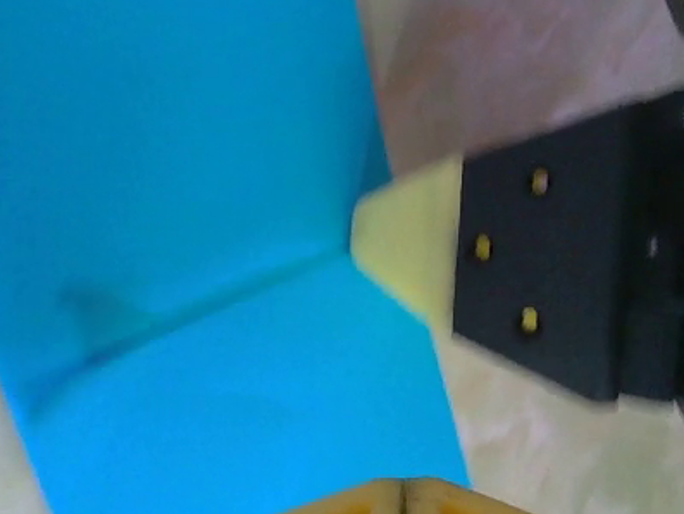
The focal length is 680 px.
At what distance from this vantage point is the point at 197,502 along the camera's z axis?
0.152 m

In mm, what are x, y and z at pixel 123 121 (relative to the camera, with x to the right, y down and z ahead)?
(-44, -27, 141)

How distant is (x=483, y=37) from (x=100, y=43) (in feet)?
0.338

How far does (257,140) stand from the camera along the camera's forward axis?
0.511ft

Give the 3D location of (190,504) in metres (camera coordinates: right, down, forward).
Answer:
(-0.033, 0.054, 0.151)

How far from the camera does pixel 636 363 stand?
12.7cm

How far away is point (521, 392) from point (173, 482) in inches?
4.13

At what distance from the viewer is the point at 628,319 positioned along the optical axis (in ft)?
0.417

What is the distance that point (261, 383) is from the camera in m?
0.159

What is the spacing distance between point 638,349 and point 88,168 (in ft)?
0.373

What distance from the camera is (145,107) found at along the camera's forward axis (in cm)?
14.3

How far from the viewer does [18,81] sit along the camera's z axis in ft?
0.431

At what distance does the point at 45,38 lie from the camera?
13.3cm

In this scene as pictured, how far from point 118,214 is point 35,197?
0.015m

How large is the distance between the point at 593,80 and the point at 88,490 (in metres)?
0.183

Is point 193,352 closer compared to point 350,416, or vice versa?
point 193,352

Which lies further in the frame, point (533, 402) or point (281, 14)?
point (533, 402)

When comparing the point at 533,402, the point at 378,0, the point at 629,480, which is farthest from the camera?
the point at 629,480

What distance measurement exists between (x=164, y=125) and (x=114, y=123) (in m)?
0.010

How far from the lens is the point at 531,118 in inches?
7.86

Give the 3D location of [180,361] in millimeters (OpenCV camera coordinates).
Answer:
(-35, 22, 149)

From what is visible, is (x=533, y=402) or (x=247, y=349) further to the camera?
(x=533, y=402)

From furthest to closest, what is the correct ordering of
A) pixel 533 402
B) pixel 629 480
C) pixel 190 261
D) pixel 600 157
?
pixel 629 480, pixel 533 402, pixel 190 261, pixel 600 157
